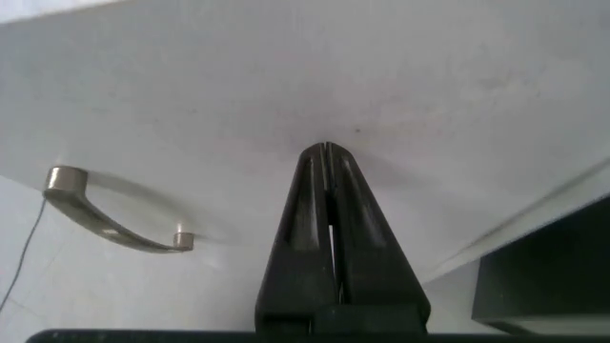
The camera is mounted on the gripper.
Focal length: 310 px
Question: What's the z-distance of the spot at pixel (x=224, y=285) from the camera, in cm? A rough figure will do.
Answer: The spot at pixel (x=224, y=285) sits about 79 centimeters away.

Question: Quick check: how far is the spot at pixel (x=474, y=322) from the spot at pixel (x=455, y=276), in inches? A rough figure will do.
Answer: Just about 4 inches.

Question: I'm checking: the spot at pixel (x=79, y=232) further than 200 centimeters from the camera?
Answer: no

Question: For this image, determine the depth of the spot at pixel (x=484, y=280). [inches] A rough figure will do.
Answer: Somewhere near 28 inches.

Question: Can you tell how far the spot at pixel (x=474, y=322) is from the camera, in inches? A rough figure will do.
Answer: Maybe 28 inches.

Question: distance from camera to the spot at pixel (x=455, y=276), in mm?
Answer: About 743 millimeters from the camera.

